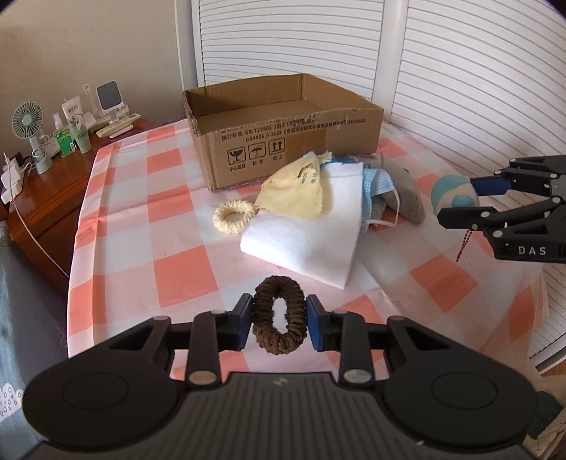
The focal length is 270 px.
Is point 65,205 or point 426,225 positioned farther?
point 65,205

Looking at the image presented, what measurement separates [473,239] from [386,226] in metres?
0.115

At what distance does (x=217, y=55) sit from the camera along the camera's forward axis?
75.3 centimetres

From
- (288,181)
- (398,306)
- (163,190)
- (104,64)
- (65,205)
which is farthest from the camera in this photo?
(104,64)

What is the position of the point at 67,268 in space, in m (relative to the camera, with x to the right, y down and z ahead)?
(-0.524, 0.077, 0.489)

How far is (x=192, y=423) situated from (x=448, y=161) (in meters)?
0.586

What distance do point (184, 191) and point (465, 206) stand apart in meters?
0.296

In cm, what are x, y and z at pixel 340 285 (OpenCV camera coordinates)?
(4.8, 3.8, 20.4)

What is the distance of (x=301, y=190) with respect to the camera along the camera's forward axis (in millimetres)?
227

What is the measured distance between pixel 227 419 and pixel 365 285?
19.0cm

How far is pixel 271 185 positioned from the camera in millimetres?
254

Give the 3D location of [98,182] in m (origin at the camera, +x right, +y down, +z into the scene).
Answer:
(-0.275, -0.083, 0.326)

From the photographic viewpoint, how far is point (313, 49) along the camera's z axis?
21.18 inches

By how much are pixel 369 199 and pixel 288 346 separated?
5.48 inches

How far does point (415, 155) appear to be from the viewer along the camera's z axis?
14.39 inches

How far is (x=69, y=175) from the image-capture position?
449 mm

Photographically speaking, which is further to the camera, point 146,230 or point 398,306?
point 146,230

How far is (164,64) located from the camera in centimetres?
77.0

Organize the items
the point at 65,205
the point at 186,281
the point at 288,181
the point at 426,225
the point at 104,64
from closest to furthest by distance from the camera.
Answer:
1. the point at 186,281
2. the point at 288,181
3. the point at 426,225
4. the point at 65,205
5. the point at 104,64

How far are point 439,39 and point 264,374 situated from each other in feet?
1.821

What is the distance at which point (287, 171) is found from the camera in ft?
0.803

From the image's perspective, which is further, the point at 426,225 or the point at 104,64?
the point at 104,64

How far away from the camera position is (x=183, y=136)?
40.8 centimetres
